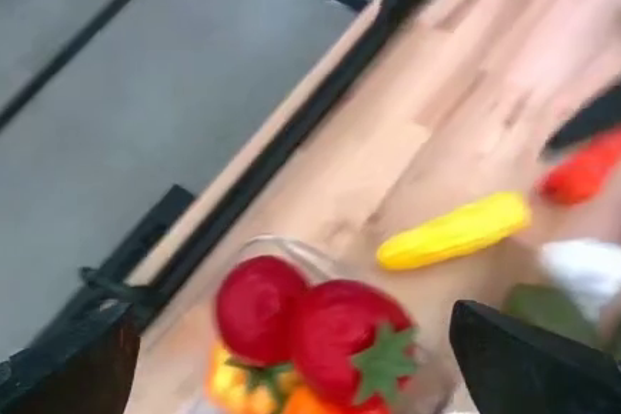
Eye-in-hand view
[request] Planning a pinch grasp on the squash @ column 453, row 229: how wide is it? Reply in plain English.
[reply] Looks like 1.5 inches.
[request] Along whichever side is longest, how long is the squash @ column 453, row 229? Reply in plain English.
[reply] My estimate is 4.7 inches.
